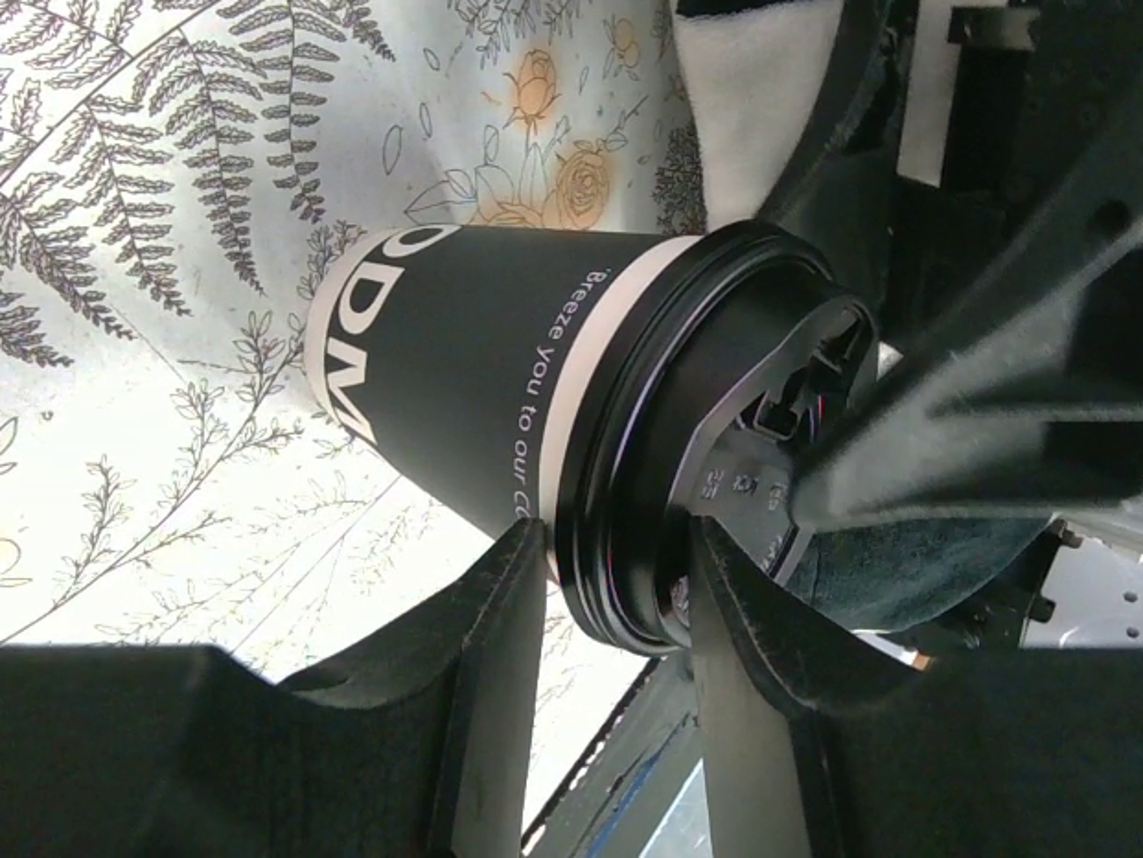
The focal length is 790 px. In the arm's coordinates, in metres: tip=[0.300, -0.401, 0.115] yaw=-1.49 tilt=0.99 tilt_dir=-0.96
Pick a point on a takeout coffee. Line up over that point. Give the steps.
Takeout coffee: at (473, 369)
Where the gripper would land: (364, 417)
Gap right in the picture ≈ -0.002 m
Gap up in the picture ≈ 0.024 m
Picture right, in the arm's axes = (cos(yaw), sin(yaw)) = (cos(-1.49), sin(-1.49)) = (0.081, -0.997)
Picture up, in the arm's axes = (-sin(yaw), cos(yaw)) = (0.997, 0.081)
Move = gap right × picture right + gap up × picture up = -0.002 × (0.081, -0.997) + 0.024 × (0.997, 0.081) = (0.024, 0.004) m
Goal = tip + move = (0.300, -0.401) + (0.024, 0.004) = (0.324, -0.397) m
Length of the move = √(0.024² + 0.004²) = 0.024 m
Lined up before the move (within 0.02 m)? 0.024 ≥ 0.02, so no
